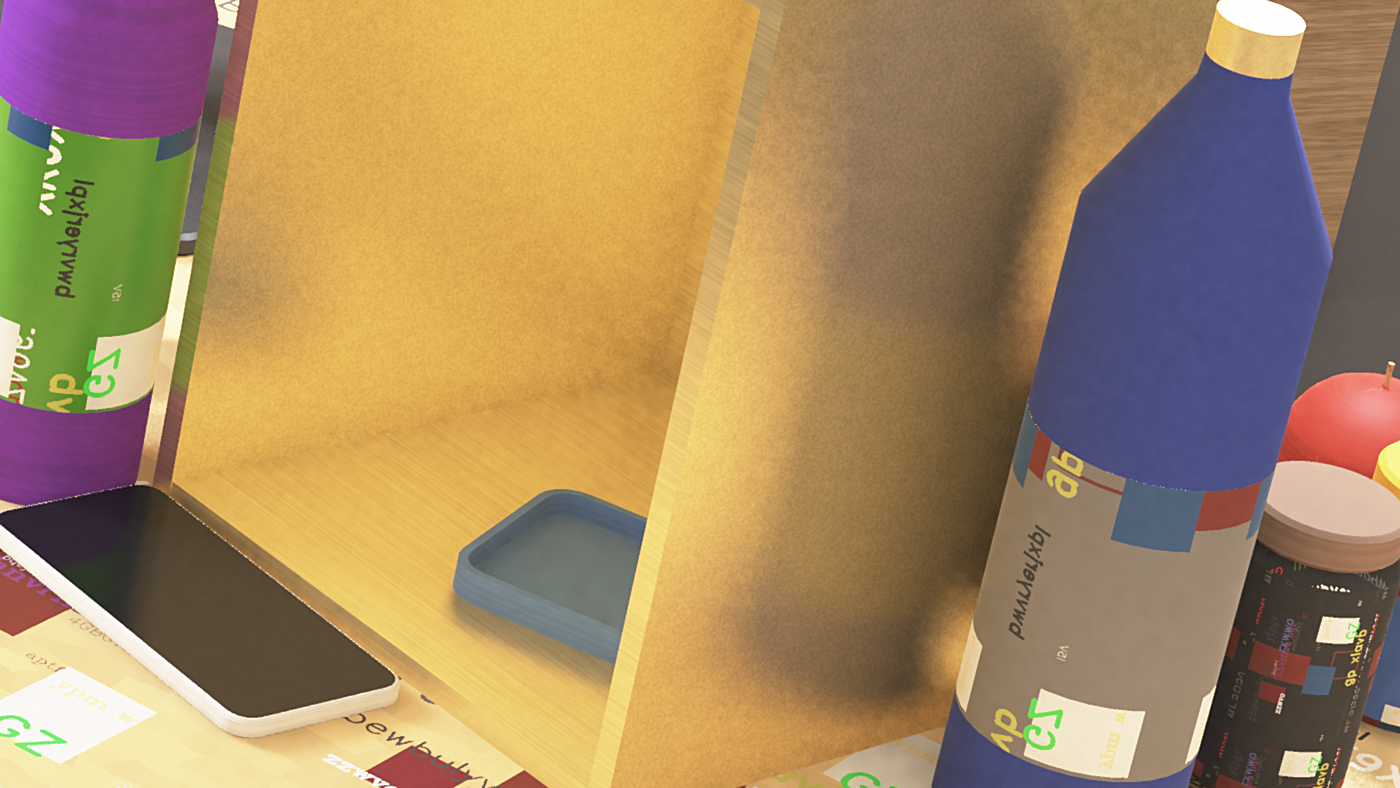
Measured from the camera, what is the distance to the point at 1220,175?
192.1cm

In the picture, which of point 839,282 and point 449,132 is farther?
point 449,132

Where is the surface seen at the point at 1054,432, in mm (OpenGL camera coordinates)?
(120, -13, -1966)

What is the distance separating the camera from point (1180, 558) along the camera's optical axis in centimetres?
196.7

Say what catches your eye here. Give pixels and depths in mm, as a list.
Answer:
- jar (1304, 633): 2054 mm
- bottle (1149, 436): 1946 mm

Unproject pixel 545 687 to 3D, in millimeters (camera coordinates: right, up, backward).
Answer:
(-54, -104, -2047)

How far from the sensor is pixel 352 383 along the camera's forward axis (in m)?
2.173

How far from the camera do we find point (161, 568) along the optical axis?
6.798 feet

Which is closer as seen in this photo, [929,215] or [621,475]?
[929,215]

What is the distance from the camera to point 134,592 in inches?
80.79

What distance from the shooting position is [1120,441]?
195.0 centimetres

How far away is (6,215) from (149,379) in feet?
0.291

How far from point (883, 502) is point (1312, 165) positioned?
205.9cm

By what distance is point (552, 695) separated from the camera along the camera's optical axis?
2043mm

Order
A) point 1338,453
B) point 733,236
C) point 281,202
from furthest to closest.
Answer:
point 1338,453 → point 281,202 → point 733,236

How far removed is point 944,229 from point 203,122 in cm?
54.3

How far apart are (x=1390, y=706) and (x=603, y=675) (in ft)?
1.003

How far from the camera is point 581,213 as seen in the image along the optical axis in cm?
221.9
